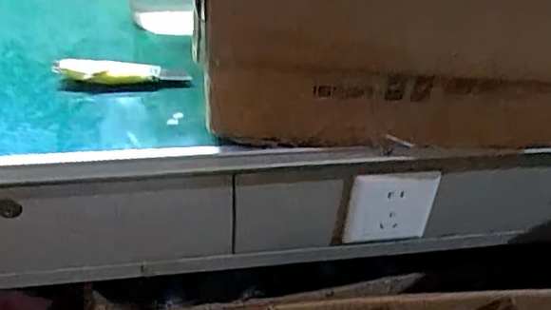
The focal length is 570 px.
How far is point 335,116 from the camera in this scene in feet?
1.436

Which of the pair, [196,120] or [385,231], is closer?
[196,120]

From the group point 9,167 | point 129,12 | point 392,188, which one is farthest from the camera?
point 129,12

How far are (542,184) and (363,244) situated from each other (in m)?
0.187

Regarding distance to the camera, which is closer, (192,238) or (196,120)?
(196,120)

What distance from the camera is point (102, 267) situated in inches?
20.57

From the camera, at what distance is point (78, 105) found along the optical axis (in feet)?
1.581

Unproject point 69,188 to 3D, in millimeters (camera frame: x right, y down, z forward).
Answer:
(-167, 27, 464)

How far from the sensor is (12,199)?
1.523 feet

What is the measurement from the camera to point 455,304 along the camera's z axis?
0.505 m

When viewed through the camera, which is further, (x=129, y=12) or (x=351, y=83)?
(x=129, y=12)

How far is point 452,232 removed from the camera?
57.7 cm

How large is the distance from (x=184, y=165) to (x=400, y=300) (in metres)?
0.220

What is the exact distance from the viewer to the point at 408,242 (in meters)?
0.569

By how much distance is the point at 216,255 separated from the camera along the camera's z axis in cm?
54.2

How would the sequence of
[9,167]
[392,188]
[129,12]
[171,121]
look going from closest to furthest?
[9,167]
[171,121]
[392,188]
[129,12]

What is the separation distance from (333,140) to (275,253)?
155mm

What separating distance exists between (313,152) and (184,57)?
199mm

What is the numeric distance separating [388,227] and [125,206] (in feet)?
0.802

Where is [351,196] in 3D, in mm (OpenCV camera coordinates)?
(70, 38, 521)

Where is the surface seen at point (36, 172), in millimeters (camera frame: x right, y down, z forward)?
(-176, 13, 420)

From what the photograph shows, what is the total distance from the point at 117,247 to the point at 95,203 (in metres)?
0.056

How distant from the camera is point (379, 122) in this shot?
0.438 m
